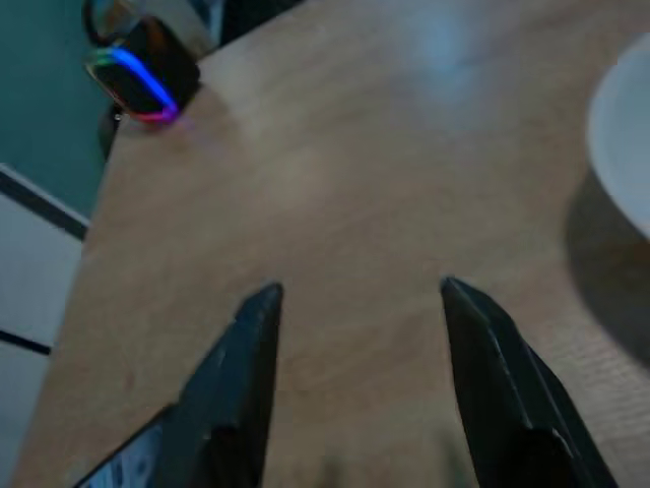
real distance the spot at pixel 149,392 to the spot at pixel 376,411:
15.0 cm
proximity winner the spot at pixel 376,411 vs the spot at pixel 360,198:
the spot at pixel 376,411
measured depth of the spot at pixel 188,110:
45.3 cm
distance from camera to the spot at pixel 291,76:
39.4 cm
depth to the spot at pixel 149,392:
25.7 cm
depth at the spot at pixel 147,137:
46.3 cm
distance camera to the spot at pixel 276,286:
10.7 cm
